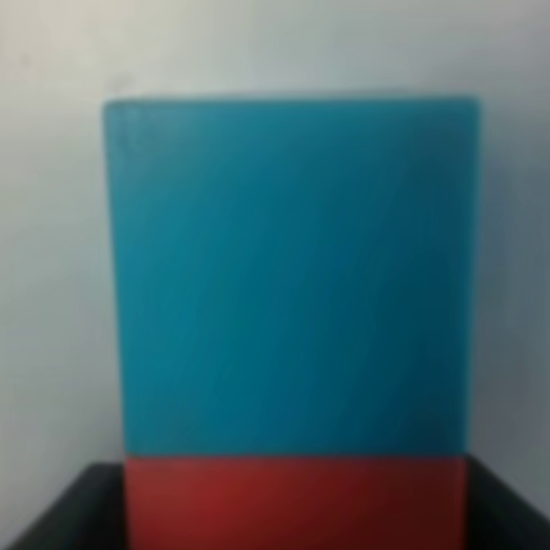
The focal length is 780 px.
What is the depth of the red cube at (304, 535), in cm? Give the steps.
Physical size ~ 4.4 cm
Edge pixels: (128, 535), (463, 535)
Apparent size = 463 - 128 = 335 px
Depth = focal length * physical size / apparent size = 780 * 4.4 / 335 = 10.2 cm
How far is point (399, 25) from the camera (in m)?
0.12
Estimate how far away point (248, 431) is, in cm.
9.8
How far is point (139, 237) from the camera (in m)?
0.09
